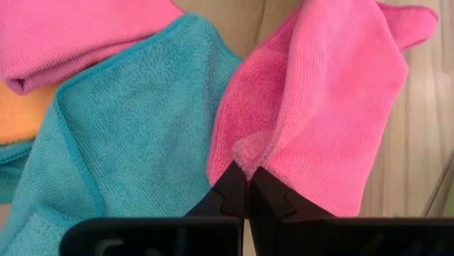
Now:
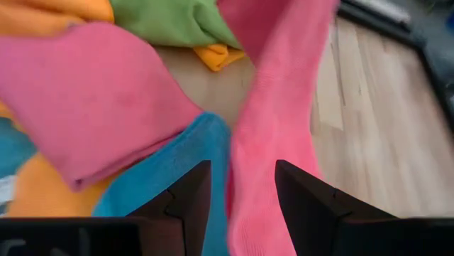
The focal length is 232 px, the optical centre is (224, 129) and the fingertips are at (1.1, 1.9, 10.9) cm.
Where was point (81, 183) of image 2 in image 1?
[23, 84]
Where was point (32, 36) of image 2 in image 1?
out of view
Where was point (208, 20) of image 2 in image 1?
out of view
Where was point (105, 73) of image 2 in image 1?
out of view
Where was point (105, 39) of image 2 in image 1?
out of view
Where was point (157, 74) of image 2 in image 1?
out of view
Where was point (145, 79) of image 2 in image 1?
out of view
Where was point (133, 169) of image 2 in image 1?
[84, 74]
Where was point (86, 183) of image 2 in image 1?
[30, 84]
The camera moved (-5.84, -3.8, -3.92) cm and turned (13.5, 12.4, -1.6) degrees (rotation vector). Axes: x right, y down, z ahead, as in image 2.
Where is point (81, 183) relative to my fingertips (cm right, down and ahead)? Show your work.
Same point in image 1: (23, 84)
Lens distortion: small
With the camera's turn undone = (23, 84) rotated by (-13.5, -12.4, 1.6) degrees = (-79, 127)
Disparity in x = -79 - 81 = -160 px
Pixels from centre = -79 - 224 = -303 px
Depth = (focal length * move right - pixels from centre * move ahead) / disparity = (232 * (-5.84) - (-303) * (-3.92)) / (-160) = (-1354.88 - 1187.76) / (-160) = -2542.64 / (-160) = 15.9 cm
Right of the camera = (x - centre x) * depth / focal length = (81 - 224) * 15.9 / 232 = -9.8 cm
Down from the camera = (y - centre y) * depth / focal length = (183 - 129) * 15.9 / 232 = 3.7 cm
Offset = (right, down, depth) - fingertips = (-9.8, 3.7, 15.9) - (1.1, 1.9, 10.9) = (-10.9, 1.8, 5.0) cm
Would closing now pinch that exact spot? no
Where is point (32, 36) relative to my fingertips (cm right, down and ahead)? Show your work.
Same point in image 1: out of view, so can't triangulate
Depth by eye ~ 21.0 cm
Right of the camera ~ -17.6 cm
Down from the camera ~ -8.5 cm
Offset = (right, down, depth) - fingertips = (-17.6, -8.5, 21.0) - (1.1, 1.9, 10.9) = (-18.7, -10.4, 10.1) cm
Would closing now pinch that exact spot? no
